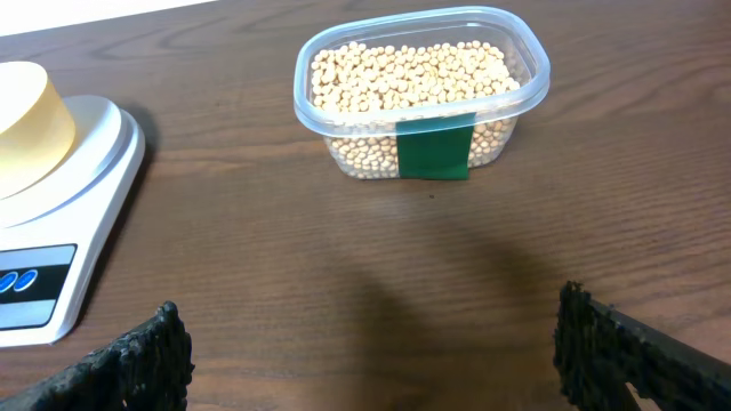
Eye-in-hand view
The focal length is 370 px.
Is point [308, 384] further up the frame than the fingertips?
No.

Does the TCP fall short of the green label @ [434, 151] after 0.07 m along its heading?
yes

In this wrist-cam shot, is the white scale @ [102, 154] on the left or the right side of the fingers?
For the white scale @ [102, 154], it's left.

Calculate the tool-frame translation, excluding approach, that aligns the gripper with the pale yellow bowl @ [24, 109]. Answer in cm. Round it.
It's 22 cm to the left and 3 cm up.

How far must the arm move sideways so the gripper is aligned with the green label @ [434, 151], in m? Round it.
About 0.05 m to the right.

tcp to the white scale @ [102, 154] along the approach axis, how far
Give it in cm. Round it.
Roughly 20 cm.

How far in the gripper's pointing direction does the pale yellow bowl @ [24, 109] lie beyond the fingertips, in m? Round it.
Close to 0.17 m.

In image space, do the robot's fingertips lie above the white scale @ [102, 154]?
No.

